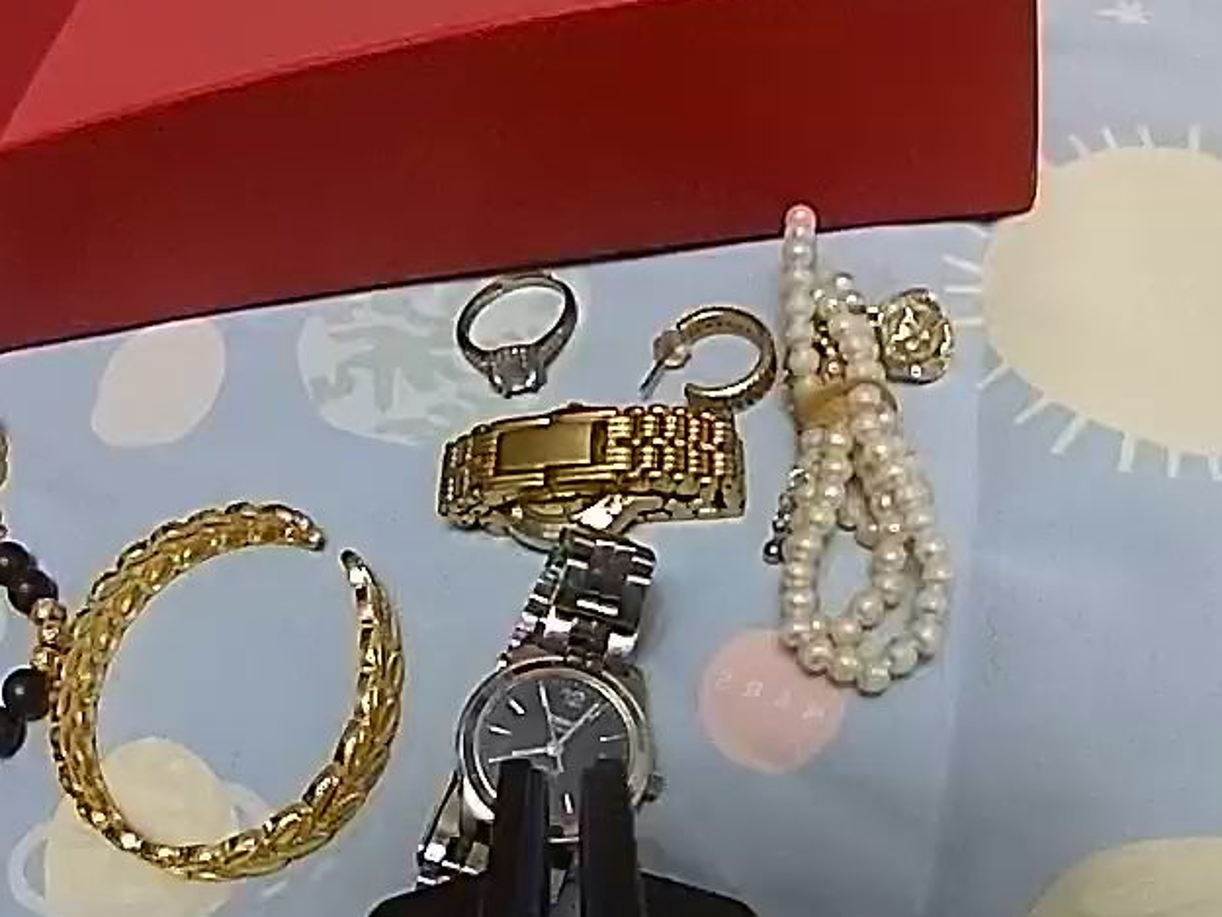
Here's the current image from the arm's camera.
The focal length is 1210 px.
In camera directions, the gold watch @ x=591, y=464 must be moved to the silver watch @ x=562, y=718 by 0.4 cm left, 3.2 cm down and 2.3 cm back.
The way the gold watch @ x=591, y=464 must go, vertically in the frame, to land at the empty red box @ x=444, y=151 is up.
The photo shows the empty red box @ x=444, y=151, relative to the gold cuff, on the right.
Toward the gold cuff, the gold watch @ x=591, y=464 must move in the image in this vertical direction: down.
